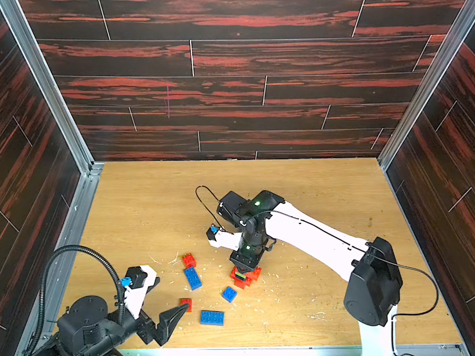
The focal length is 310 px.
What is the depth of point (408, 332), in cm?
83.8
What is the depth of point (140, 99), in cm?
102.0
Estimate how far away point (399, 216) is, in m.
1.09
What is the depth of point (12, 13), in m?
0.80
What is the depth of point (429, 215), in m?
0.99
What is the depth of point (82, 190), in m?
1.21
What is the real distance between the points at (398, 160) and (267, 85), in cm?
60.4
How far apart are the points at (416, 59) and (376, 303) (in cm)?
80.1
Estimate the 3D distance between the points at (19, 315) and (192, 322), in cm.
48.3
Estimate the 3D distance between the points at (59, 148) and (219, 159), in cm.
58.0
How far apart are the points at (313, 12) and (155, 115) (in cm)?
56.9
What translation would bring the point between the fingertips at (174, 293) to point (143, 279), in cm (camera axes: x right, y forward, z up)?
-4.0, -10.2, 5.8
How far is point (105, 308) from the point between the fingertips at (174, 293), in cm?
18.5
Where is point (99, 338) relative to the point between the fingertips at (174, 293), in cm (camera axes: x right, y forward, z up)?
-9.8, -15.8, -2.3
